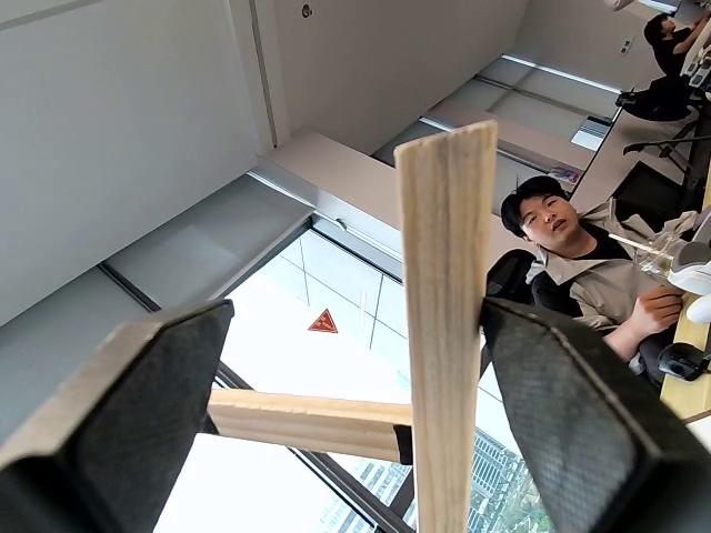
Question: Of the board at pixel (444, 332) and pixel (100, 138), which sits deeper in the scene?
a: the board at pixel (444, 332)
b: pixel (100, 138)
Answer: b

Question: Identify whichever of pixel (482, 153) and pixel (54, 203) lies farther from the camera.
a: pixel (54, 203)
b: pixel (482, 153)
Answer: a

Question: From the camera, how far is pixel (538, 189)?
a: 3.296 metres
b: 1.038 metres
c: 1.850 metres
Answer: b

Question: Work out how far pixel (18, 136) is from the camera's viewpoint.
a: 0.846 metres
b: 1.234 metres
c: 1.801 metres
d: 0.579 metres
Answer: b

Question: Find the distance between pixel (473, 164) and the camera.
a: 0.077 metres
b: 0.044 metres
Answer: a

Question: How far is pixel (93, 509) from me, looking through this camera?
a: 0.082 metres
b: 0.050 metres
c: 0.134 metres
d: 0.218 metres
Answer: b

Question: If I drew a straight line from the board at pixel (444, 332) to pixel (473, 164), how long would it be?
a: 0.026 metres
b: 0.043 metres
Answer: b

